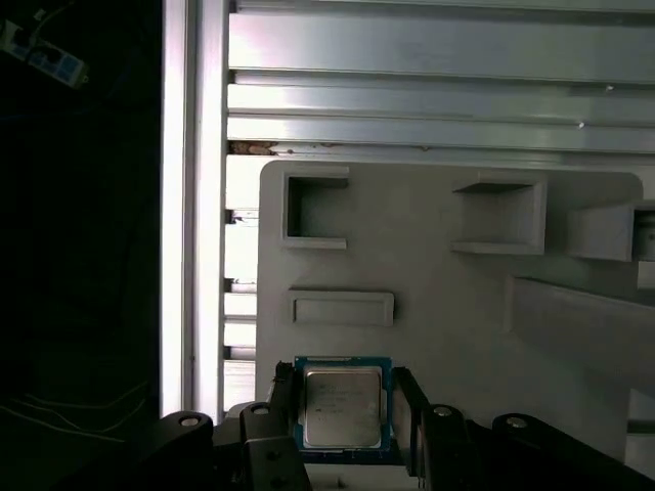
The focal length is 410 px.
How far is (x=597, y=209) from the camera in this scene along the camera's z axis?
0.210 meters

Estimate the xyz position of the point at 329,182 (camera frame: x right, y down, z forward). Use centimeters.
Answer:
(0.2, -3.6, 20.8)

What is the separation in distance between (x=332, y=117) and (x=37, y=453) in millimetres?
1341

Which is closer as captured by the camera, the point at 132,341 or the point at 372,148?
the point at 372,148

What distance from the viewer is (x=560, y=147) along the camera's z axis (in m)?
0.234

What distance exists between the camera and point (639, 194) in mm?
230

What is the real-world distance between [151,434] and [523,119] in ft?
0.790

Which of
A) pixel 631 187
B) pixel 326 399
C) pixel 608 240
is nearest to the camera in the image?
pixel 326 399

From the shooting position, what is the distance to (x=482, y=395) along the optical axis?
23.3 cm

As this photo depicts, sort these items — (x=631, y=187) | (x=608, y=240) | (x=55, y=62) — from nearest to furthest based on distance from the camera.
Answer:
(x=608, y=240) → (x=631, y=187) → (x=55, y=62)

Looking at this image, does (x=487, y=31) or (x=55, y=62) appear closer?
(x=487, y=31)

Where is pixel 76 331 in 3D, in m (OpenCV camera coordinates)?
(-0.669, 0.211, 1.079)

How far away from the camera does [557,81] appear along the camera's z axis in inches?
9.12

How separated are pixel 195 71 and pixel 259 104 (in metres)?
0.042

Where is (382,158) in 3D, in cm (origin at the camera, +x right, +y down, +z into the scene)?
(3.3, -5.6, 23.7)

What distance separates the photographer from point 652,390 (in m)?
0.128

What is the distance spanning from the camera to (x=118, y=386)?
1091 millimetres

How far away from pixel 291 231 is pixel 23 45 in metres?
1.243

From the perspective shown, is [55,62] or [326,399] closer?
[326,399]

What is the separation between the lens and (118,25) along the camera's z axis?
1.037m

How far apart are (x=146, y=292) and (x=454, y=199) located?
3.342 ft

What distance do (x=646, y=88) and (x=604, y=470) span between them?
241mm

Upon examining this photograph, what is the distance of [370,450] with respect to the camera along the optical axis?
0.155m
